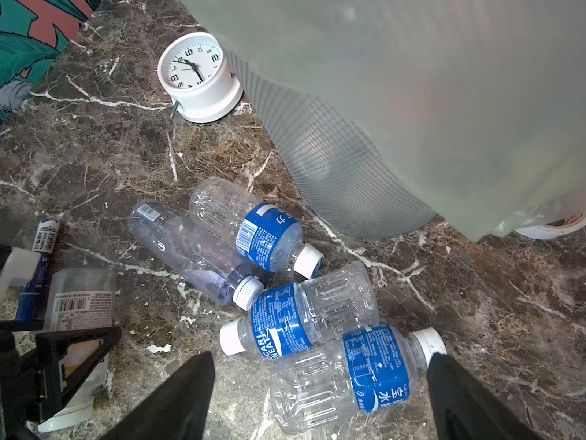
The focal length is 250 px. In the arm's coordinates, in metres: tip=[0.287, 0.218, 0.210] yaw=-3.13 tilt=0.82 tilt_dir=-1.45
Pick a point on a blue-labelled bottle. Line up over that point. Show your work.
Blue-labelled bottle: at (353, 377)
Where the gripper would land: (334, 340)
Error right in the picture ≈ 0.017 m
Error up in the picture ≈ -0.025 m
Picture right, in the arm's axes = (cos(yaw), sin(yaw)) = (cos(-3.13), sin(-3.13)) = (-1.000, -0.012)
Picture up, in the arm's axes = (-sin(yaw), cos(yaw)) = (0.012, -1.000)
Move = error right × picture right + error up × picture up = 0.017 × (-1.000, -0.012) + (-0.025) × (0.012, -1.000) = (-0.017, 0.025) m
Target = tip + move = (0.287, 0.218) + (-0.017, 0.025) = (0.270, 0.243) m
Distance to move = √((-0.017)² + 0.025²) = 0.030 m
Already lined up (within 0.02 m)? 0.030 ≥ 0.02, so no
